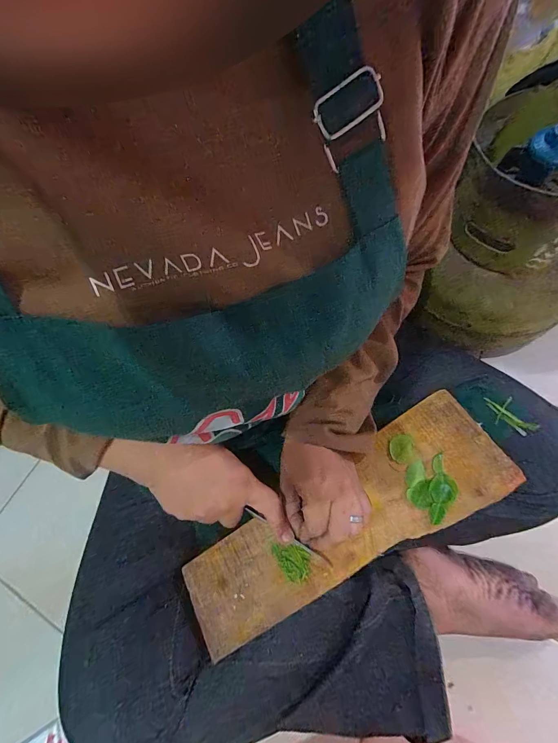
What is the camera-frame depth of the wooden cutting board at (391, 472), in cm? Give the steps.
Edges: (193, 603), (488, 434)
Physical size parallel to the image plane ≈ 33.8 cm
Size in the image = √((488 − 193)² + (603 − 434)²) = 340 px
Focal length ≈ 320 px
Depth = focal length × physical size / size in the image = 320 × 33.8 / 340 = 31.8 cm
